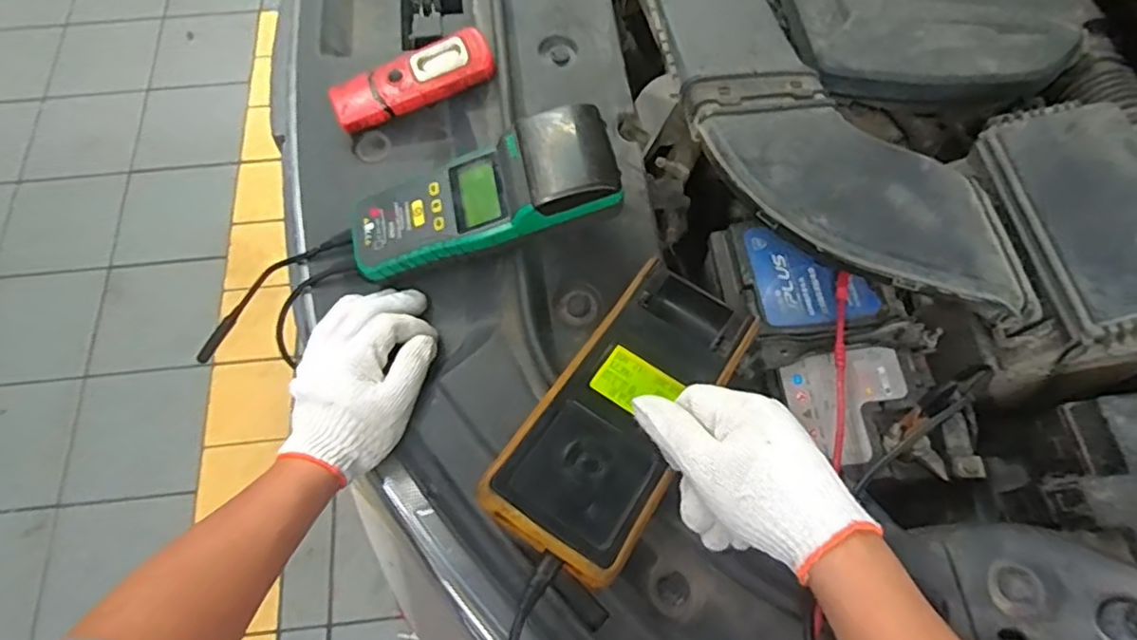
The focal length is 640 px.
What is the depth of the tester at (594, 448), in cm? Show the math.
Endpoints: (714, 297), (533, 549)
Physical span: about 22.5 cm
Apparent span = sqrt((714 - 533)^2 + (549 - 297)^2) = 310 px
Distance from the camera = focal length * physical span / apparent span = 640 * 22.5 / 310 = 46.5 cm
